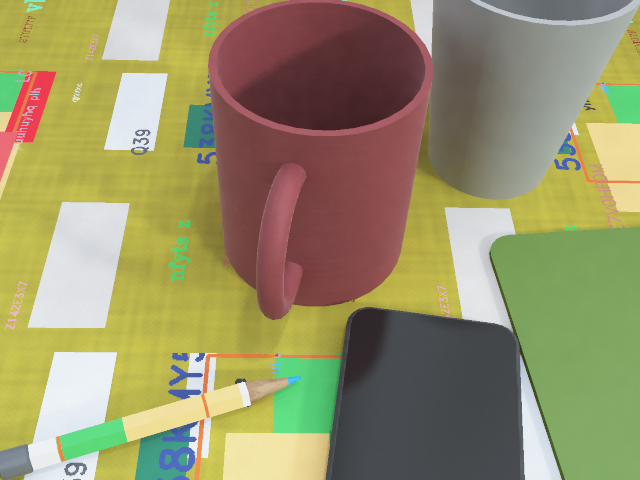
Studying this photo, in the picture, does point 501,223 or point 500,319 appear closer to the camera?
point 500,319

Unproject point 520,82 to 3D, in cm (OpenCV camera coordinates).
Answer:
(8.2, -6.5, 31.7)

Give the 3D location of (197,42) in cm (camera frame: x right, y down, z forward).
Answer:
(-7.3, -11.7, 45.8)

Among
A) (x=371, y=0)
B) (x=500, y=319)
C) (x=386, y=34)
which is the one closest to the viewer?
(x=386, y=34)

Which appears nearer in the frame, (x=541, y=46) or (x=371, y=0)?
(x=541, y=46)

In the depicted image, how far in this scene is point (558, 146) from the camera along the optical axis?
36.4cm

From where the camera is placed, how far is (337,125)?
36.1 centimetres

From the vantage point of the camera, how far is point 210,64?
28.4 centimetres

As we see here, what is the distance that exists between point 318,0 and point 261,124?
79mm

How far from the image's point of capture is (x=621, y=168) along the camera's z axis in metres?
0.400

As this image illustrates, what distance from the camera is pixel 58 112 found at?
0.412 m

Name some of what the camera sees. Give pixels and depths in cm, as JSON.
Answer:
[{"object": "mug", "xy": [332, 170], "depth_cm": 27.3}]

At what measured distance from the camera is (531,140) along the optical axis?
13.63 inches

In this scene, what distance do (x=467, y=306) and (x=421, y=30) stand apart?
0.208 meters

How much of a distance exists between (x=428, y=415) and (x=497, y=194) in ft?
0.430

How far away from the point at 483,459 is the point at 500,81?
0.152 metres

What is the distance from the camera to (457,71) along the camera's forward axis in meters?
0.331

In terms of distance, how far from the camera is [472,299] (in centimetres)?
34.2
